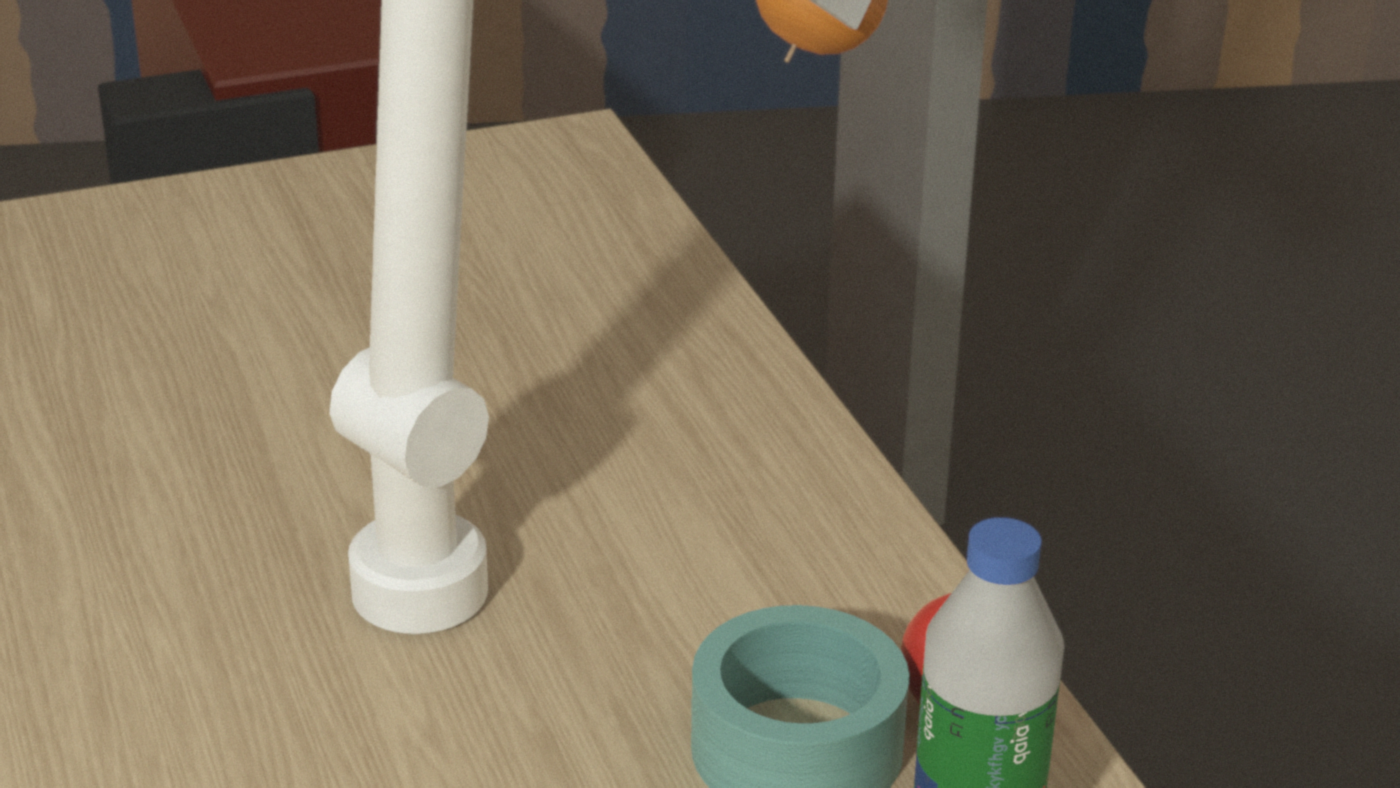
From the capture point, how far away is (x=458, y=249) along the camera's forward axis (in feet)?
3.801

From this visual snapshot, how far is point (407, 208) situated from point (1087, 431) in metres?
1.874

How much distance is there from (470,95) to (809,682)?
2.464 meters

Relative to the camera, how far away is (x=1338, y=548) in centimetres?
270.5

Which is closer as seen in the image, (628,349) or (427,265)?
(427,265)

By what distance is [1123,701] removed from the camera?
2475 millimetres

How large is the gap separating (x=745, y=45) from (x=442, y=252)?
247.4cm

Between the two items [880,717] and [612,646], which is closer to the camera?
[880,717]

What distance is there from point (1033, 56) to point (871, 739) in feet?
8.707

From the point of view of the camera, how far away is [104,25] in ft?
11.227

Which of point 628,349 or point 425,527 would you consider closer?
point 425,527

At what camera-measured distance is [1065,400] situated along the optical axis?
2.957 metres

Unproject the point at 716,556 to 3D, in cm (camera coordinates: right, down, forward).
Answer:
(0.9, 8.7, 129.9)

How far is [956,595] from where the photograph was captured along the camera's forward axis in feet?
3.379

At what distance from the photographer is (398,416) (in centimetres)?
117.2

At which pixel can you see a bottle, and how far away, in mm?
[991,670], 1018 mm

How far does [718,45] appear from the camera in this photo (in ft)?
11.699

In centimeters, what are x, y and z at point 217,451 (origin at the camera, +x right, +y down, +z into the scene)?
(-27.5, 3.3, 137.7)
